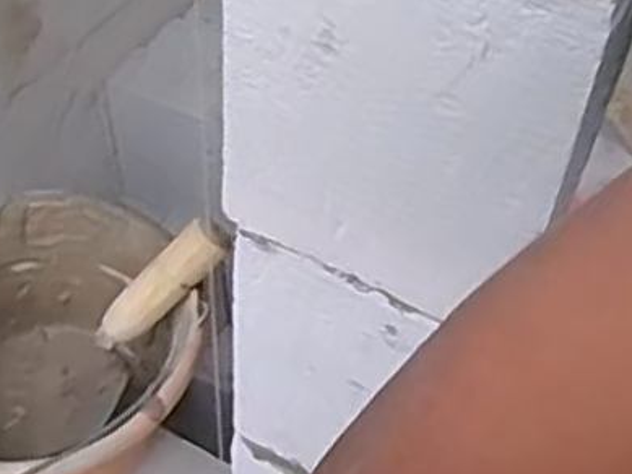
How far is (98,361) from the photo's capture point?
2.852 ft

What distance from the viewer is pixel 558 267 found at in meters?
0.202

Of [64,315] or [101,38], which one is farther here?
[101,38]

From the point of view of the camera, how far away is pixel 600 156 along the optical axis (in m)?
1.138

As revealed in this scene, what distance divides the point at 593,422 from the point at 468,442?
0.93 inches

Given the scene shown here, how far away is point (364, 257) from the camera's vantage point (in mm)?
479

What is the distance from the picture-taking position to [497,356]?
203 millimetres

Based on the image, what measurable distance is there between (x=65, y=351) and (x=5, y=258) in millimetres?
98

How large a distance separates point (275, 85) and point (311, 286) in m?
0.122

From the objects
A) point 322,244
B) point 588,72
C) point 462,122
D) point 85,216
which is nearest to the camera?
point 588,72

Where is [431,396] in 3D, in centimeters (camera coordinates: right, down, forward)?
(2.3, 3.2, 20.8)

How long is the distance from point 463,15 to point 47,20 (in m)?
0.838

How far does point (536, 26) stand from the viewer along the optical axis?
34.3 cm

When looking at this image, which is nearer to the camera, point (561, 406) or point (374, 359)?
point (561, 406)

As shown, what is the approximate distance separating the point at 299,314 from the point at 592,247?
1.118ft

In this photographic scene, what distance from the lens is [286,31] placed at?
404 mm

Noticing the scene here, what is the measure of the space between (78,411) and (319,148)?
482 millimetres

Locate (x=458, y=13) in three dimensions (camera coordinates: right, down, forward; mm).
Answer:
(50, -78, 357)

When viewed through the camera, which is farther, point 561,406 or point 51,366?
point 51,366

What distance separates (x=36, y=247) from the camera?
862 mm

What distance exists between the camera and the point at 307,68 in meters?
0.412

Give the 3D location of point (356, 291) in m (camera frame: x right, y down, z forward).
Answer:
(0.019, 0.026, 0.496)

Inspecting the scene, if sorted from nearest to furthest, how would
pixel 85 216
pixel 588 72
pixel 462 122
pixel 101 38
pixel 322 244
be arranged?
pixel 588 72, pixel 462 122, pixel 322 244, pixel 85 216, pixel 101 38
